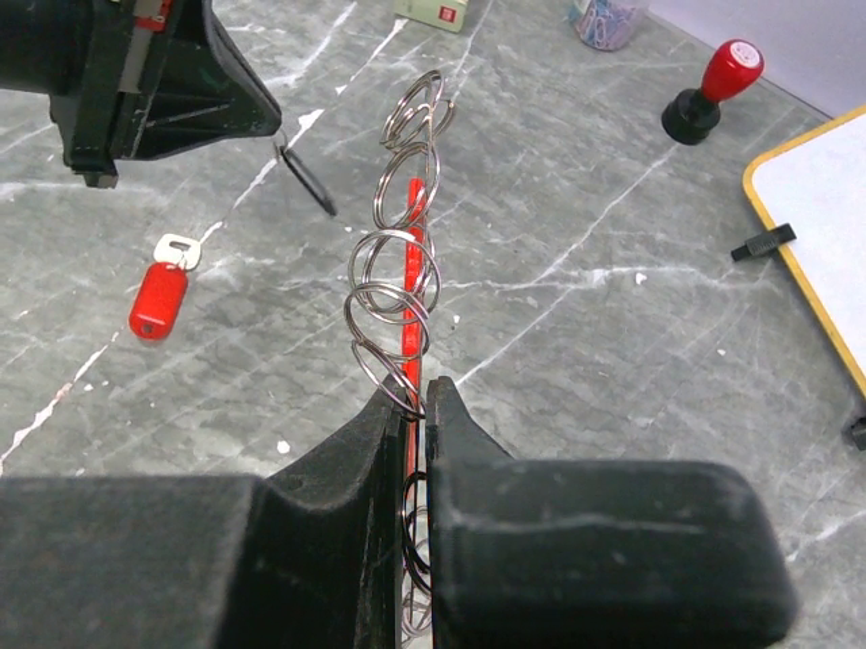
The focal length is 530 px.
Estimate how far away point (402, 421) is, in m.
0.107
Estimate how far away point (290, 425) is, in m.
0.304
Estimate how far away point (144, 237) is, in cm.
32.6
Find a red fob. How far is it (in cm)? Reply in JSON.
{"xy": [154, 311], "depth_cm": 30.2}
